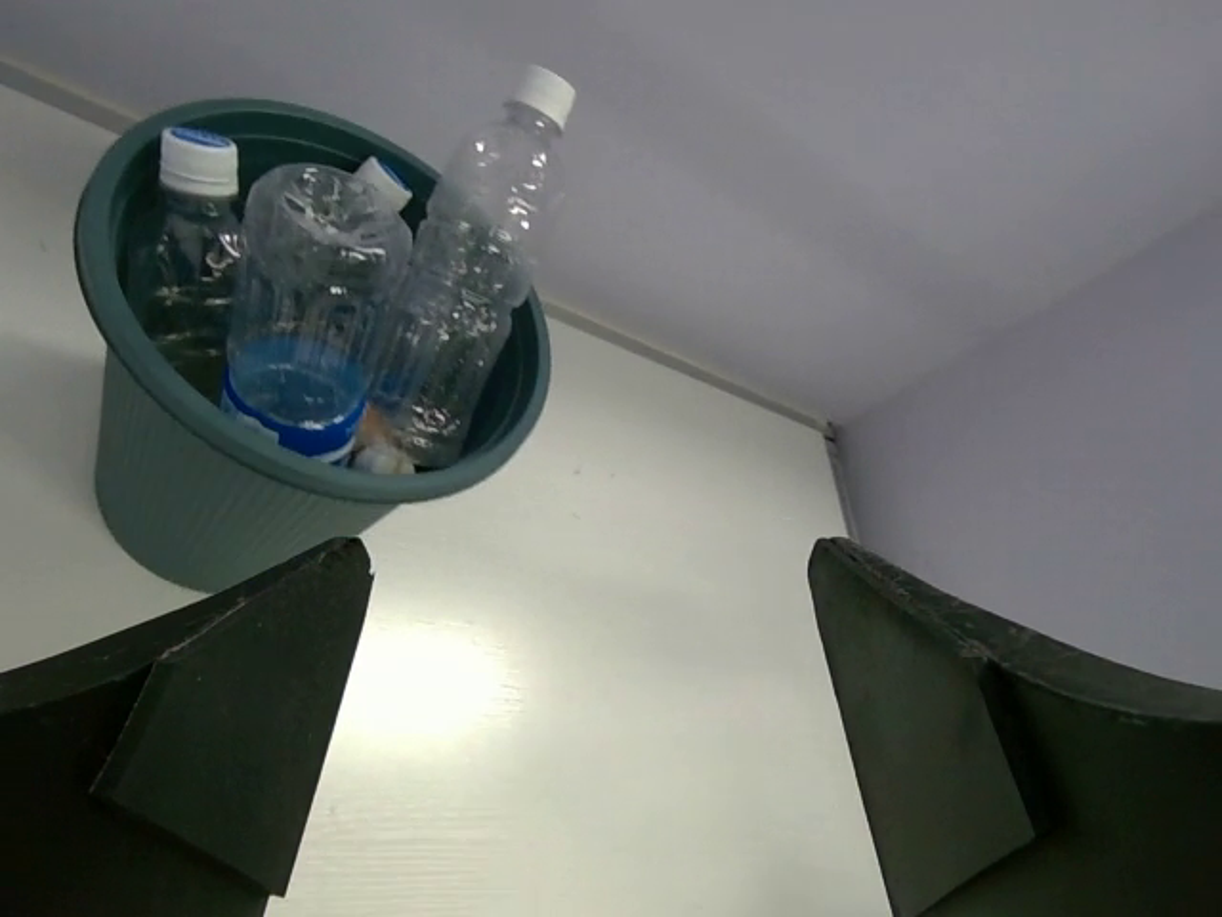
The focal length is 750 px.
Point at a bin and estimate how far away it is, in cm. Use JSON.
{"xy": [182, 497], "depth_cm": 37.0}
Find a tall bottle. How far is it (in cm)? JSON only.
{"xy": [478, 249], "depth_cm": 37.2}
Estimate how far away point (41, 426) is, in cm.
47.1
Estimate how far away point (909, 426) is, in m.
1.063
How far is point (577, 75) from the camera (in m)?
0.624
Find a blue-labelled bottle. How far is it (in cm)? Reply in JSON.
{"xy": [306, 287], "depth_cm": 31.9}
